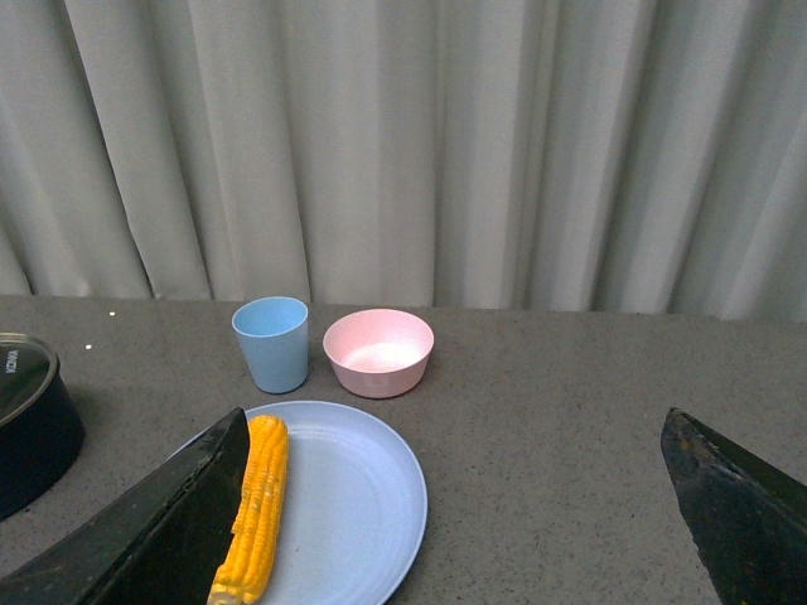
Operator: Would translating the gripper in the image's +x direction increase its horizontal distance from the corn near x=242, y=576? True or false?
Robot: True
Operator: which way should the gripper go, right or left, to give the plate near x=357, y=503 more room?
Robot: Right
